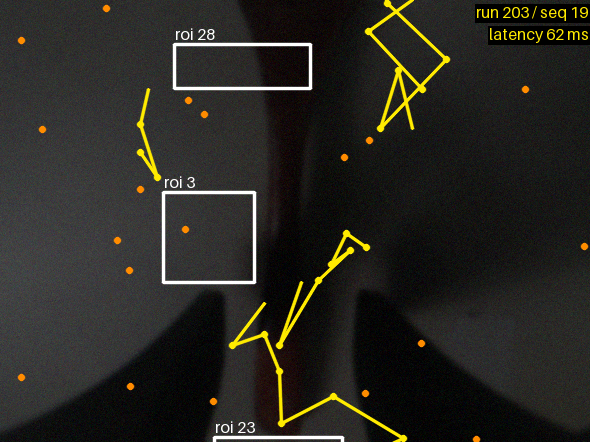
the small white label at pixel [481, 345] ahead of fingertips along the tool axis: 0.9 cm
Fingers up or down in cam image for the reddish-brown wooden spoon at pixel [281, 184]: up
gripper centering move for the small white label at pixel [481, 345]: 5.6 cm to the right / 1.5 cm down
